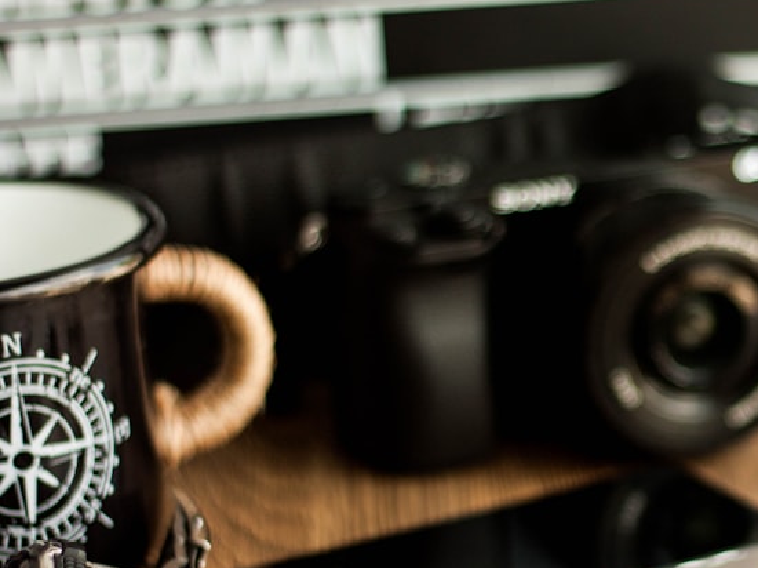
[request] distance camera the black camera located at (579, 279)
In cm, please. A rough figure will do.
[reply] Approx. 58 cm.
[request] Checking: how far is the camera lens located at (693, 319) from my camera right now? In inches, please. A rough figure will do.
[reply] Approx. 23 in.
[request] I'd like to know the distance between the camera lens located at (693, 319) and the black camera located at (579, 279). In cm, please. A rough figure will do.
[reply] Approx. 3 cm.
